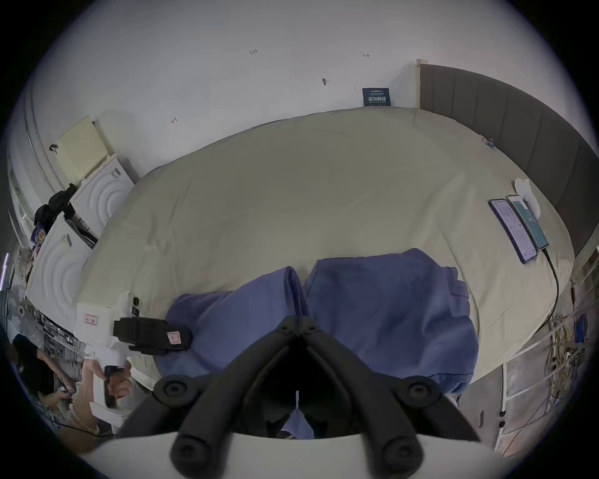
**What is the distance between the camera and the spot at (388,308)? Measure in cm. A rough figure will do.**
17

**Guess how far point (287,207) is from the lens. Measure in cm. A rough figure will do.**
34

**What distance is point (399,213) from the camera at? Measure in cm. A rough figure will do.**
27

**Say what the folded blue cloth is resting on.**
The folded blue cloth is on the bed.

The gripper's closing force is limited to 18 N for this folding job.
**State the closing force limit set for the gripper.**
18 N

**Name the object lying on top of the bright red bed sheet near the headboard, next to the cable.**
The sheet is beige, not red; a phone-like device lies there.

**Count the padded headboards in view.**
There is one padded headboard.

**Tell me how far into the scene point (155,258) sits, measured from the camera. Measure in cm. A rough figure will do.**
34

